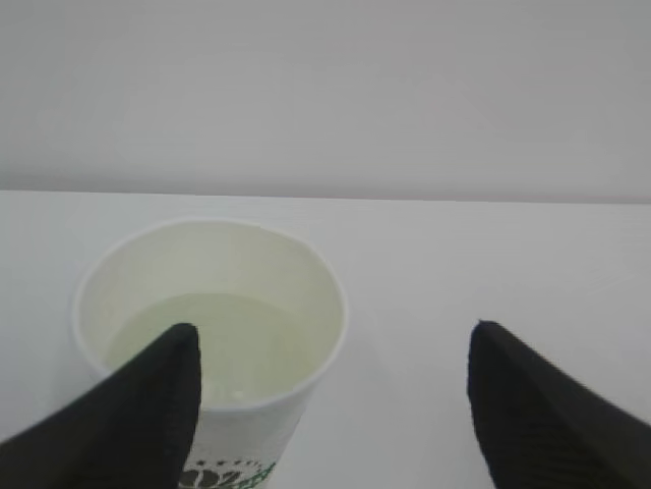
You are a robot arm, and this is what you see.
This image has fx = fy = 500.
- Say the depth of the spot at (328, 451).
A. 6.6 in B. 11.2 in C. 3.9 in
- B
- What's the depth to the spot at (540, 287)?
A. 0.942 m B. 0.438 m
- B
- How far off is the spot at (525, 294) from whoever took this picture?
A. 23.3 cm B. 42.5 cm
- B
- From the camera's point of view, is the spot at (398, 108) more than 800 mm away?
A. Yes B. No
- B
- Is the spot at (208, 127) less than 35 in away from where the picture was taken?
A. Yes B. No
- A
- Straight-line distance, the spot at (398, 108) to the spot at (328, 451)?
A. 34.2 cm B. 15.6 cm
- A
